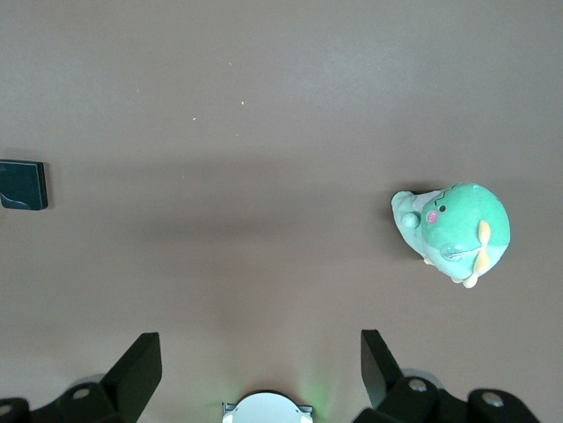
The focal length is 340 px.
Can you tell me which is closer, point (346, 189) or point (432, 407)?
point (432, 407)

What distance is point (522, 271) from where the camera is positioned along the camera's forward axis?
60.0 cm

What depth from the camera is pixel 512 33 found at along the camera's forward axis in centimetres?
49.1

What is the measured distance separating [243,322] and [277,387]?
16.7 centimetres

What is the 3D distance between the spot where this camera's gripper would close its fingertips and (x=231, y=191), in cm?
43.2

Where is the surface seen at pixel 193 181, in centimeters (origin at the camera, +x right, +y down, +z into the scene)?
(-15.1, -5.2, 57.5)

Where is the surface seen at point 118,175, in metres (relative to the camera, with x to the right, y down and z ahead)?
(-0.282, -0.063, 0.578)

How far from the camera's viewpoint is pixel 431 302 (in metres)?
0.62

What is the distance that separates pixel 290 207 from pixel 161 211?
0.23 metres

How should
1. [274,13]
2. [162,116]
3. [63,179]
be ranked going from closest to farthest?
[274,13] < [162,116] < [63,179]

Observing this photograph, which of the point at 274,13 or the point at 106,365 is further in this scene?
the point at 106,365

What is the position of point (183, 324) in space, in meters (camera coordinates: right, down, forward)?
(-0.195, 0.217, 0.659)

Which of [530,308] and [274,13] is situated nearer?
[274,13]

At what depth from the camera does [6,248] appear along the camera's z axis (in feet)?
2.06

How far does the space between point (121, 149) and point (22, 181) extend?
0.586 ft

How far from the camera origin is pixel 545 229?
57.5cm

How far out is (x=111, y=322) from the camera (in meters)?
0.66

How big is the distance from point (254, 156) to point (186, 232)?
18.3 centimetres

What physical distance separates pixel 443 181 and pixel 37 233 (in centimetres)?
72.1

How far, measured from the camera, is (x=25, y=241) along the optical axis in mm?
621

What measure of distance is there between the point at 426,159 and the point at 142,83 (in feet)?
1.53

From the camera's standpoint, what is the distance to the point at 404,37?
49.9 cm

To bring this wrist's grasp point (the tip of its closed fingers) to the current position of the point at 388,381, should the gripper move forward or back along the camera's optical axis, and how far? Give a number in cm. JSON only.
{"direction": "back", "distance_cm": 5.1}

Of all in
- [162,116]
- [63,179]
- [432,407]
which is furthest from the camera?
[63,179]

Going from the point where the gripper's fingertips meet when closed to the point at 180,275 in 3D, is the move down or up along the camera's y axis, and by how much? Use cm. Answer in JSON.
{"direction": "down", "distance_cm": 5.6}

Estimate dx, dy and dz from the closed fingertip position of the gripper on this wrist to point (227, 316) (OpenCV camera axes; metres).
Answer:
(-0.097, 0.139, 0.486)

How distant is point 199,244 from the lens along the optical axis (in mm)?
608
